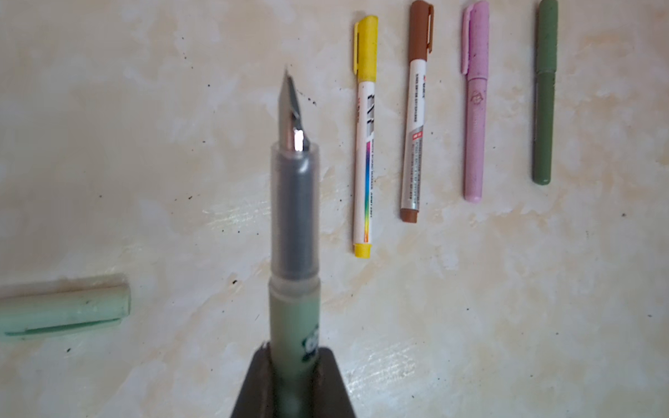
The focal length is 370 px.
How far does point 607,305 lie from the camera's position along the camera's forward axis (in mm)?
319

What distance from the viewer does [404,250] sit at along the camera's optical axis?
0.811 ft

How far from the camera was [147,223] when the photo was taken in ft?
0.603

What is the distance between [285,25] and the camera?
217 mm

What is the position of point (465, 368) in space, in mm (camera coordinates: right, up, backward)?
(80, -91, -263)

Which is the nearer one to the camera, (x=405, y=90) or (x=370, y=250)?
(x=370, y=250)

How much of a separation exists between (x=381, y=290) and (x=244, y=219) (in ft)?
0.307

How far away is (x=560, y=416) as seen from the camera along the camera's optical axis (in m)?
0.294

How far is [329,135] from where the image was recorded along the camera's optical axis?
0.227 meters

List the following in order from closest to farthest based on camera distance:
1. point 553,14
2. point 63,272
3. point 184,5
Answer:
point 63,272, point 184,5, point 553,14

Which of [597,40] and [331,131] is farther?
[597,40]

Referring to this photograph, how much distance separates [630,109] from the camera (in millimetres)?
346

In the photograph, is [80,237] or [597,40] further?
[597,40]

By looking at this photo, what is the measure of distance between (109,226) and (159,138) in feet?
0.157

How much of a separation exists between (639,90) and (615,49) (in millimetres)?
40

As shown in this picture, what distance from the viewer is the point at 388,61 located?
0.809ft

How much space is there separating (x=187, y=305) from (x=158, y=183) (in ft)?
0.199

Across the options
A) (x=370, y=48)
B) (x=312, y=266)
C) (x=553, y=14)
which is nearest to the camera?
(x=312, y=266)

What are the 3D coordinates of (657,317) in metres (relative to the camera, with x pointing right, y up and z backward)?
(0.251, -0.075, -0.342)

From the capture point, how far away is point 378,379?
0.237m

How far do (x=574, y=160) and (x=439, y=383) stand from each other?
0.630ft

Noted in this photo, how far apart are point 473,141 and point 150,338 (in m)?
0.226

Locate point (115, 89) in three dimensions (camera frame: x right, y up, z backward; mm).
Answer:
(-115, 58, -177)
